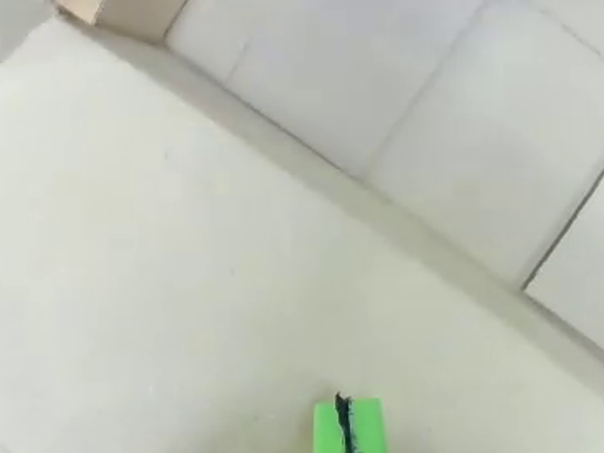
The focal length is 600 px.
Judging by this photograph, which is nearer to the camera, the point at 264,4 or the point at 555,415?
the point at 555,415

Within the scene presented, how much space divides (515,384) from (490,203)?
0.405ft

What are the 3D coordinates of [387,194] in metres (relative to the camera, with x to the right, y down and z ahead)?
(0.042, -0.016, 0.292)

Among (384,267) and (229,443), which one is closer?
(229,443)

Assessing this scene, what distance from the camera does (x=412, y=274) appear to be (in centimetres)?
18.8

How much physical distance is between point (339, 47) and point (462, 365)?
0.17m

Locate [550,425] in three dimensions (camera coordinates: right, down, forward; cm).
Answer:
(8.2, 6.4, 17.9)

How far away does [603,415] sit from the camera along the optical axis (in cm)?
18.3

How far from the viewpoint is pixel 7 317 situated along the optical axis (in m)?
0.17

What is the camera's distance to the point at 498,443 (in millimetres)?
174

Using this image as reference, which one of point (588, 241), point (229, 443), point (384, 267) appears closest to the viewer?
point (229, 443)

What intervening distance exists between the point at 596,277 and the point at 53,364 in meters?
0.25

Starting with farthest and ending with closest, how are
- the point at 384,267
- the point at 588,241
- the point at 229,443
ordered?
the point at 588,241
the point at 384,267
the point at 229,443

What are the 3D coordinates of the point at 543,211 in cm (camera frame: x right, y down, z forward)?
(11.9, -0.8, 28.2)

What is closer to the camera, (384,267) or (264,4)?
(384,267)

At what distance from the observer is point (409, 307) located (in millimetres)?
184

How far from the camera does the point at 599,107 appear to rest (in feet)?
0.89

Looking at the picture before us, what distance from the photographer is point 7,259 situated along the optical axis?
0.17 metres

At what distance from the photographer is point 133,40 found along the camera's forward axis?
0.838ft

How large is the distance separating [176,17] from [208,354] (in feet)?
0.64

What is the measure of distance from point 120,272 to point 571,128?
0.22m

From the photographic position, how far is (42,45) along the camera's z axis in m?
0.19
